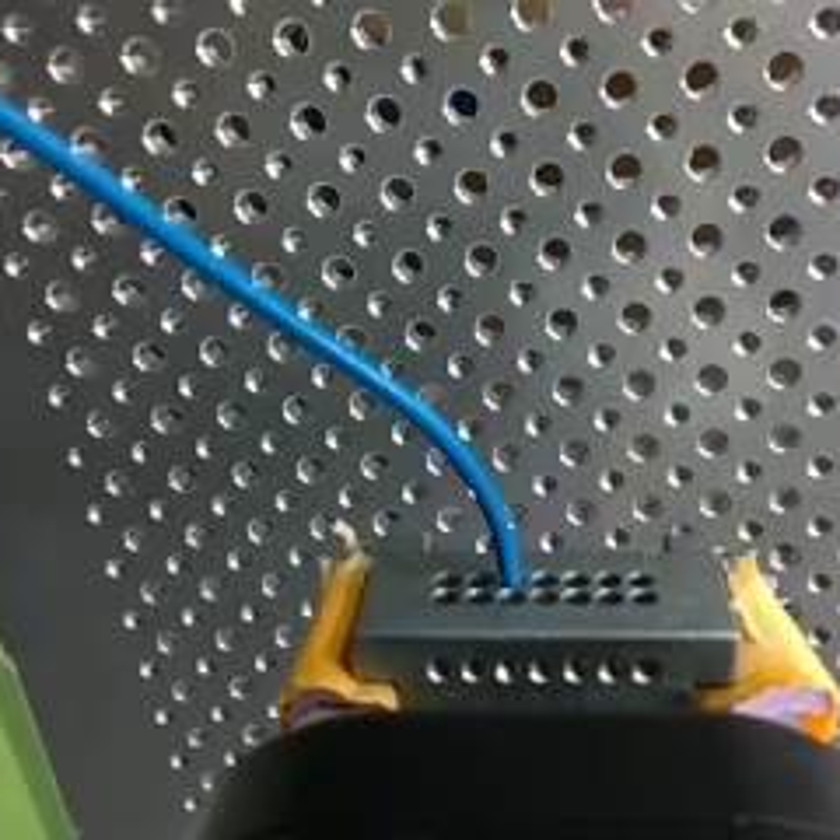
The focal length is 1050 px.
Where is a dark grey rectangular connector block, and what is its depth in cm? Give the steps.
Position in the image: (614, 635)
Edges: (358, 629), (732, 625)
Apparent span = sqrt((732 - 358)^2 + (629 - 625)^2) = 374 px
Actual span ≈ 4.0 cm
Distance from the camera = focal length * actual span / apparent span = 1050 * 4.0 / 374 = 11.2 cm
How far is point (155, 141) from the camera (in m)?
0.281
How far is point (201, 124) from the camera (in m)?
0.275
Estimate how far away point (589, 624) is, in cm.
11.3
